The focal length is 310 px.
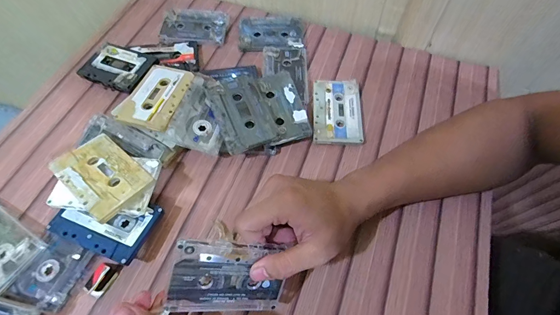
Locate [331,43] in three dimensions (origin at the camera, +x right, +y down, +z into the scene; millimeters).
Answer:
(80, -177, 475)

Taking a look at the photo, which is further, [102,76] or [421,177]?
[102,76]

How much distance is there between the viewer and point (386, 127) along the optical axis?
40.4 centimetres

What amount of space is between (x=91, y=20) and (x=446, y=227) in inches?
31.38

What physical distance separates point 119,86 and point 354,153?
0.316 meters

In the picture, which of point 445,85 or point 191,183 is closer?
point 191,183

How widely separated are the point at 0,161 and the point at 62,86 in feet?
0.391

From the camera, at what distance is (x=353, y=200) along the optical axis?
0.965 feet

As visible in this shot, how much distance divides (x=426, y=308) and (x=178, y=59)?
0.438 metres

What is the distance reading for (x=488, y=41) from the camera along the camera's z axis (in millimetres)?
419

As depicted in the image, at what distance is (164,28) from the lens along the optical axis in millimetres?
491

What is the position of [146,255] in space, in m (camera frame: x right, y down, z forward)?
(-0.140, 0.103, 0.342)

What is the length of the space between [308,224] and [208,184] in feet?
0.525

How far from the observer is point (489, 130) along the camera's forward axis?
31.2cm

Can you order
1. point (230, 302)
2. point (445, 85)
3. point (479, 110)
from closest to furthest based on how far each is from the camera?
1. point (230, 302)
2. point (479, 110)
3. point (445, 85)

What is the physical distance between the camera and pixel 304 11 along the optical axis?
0.501 m

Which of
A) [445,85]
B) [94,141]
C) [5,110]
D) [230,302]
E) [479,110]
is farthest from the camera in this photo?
[5,110]

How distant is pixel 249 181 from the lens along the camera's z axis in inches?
14.93

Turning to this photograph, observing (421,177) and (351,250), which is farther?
(351,250)

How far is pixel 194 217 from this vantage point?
1.172ft

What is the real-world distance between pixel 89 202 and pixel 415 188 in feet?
1.059

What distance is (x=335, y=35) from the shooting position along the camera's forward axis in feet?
1.574

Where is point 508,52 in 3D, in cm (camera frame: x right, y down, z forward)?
(32.7, -15.0, 42.1)
